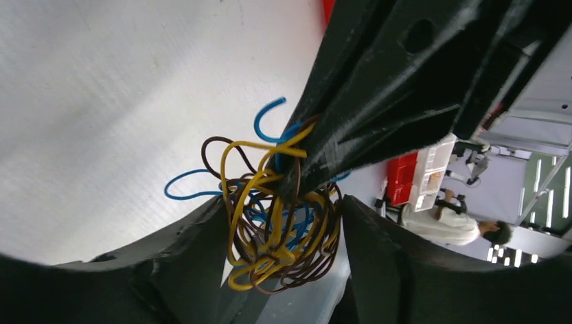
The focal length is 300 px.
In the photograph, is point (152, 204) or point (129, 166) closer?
point (129, 166)

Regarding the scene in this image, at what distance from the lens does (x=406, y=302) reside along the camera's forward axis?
0.215ft

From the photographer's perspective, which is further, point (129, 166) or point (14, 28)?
point (129, 166)

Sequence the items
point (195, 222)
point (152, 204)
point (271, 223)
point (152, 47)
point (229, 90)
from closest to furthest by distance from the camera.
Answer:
point (195, 222) < point (271, 223) < point (152, 47) < point (152, 204) < point (229, 90)

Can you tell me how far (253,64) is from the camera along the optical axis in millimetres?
289

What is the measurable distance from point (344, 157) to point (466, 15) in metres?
0.067

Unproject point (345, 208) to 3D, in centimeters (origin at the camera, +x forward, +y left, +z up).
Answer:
(13.7, -2.7, -2.1)

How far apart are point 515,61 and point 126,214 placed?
0.765 ft

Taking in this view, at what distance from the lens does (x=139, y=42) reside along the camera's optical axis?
19.0 cm

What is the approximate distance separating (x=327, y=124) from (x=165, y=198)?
173 mm

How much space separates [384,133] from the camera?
13.2cm

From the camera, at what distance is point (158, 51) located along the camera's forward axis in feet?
0.665

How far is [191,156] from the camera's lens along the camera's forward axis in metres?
0.250

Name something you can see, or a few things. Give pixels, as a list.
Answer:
- dangling cables (279, 234)

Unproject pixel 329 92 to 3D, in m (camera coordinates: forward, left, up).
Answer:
(0.114, -0.016, 0.027)

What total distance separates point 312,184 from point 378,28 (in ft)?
0.218

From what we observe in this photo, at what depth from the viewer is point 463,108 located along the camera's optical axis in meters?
0.121

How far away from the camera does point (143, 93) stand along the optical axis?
20.1cm
